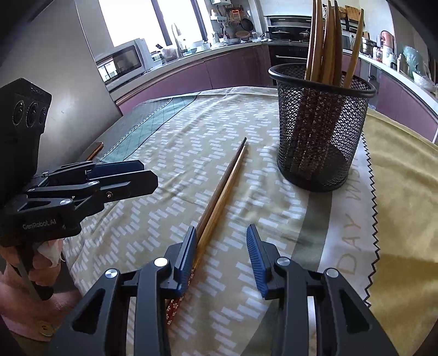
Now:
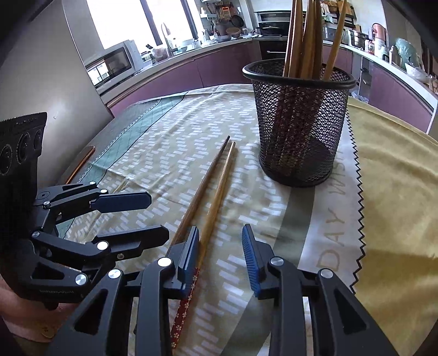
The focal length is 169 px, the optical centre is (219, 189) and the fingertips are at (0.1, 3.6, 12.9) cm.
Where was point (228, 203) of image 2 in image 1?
[247, 205]
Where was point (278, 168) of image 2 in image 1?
[299, 172]
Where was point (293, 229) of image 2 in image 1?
[313, 233]
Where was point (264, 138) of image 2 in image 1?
[284, 141]
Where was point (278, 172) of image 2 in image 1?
[299, 175]
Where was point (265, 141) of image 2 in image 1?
[286, 144]
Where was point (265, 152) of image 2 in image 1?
[285, 155]
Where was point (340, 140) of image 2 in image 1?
[357, 147]
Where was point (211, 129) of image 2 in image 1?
[227, 131]
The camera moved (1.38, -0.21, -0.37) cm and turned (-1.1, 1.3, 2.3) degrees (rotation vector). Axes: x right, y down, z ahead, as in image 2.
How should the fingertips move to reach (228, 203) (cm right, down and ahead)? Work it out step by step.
Match in image 1: (247, 205)
Lens distortion: small
With the camera's turn undone = (247, 205) rotated by (1.1, -1.3, -2.3) degrees = (244, 201)
Parallax in x = 244 - 228 = 16 px
Pixels from centre = 244 - 219 = 25 px
Depth = (focal length * move right - pixels from centre * move ahead) / parallax = (169 * 1.38 - 25 * (-0.37)) / 16 = (233.22 - (-9.25)) / 16 = 242.47 / 16 = 15.2 cm
Right of the camera = (x - centre x) * depth / focal length = (228 - 219) * 15.2 / 169 = 0.8 cm
Down from the camera = (y - centre y) * depth / focal length = (203 - 189) * 15.2 / 169 = 1.3 cm
Offset = (right, down, depth) - fingertips = (0.8, 1.3, 15.2) - (0.1, 3.6, 12.9) = (0.7, -2.3, 2.3) cm
Is that point where the fingertips would close? no
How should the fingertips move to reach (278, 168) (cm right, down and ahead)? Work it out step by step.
Match in image 1: (299, 172)
Lens distortion: too large to triangulate
Estimated depth: about 14.1 cm
Right of the camera: about 5.2 cm
Down from the camera: about -1.8 cm
Offset = (right, down, depth) - fingertips = (5.2, -1.8, 14.1) - (0.1, 3.6, 12.9) = (5.1, -5.4, 1.2) cm
Is that point where the fingertips would close? no
